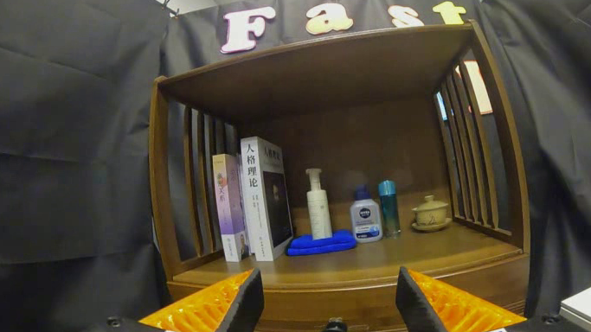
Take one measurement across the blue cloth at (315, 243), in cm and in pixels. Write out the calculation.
Actual span ≈ 13.0 cm
Edges: (289, 247), (354, 238)
Apparent span = √((354 − 289)² + (247 − 238)²) = 66 px
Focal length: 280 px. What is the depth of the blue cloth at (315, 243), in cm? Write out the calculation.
Depth = focal length × actual span ÷ apparent span = 280 × 13.0 ÷ 66 = 55.2 cm
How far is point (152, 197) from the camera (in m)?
0.391
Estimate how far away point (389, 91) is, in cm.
62.3
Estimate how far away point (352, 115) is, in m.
0.709
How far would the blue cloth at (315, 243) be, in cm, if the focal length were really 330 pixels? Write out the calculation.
Depth = focal length × actual span ÷ apparent span = 330 × 13.0 ÷ 66 = 65.0 cm
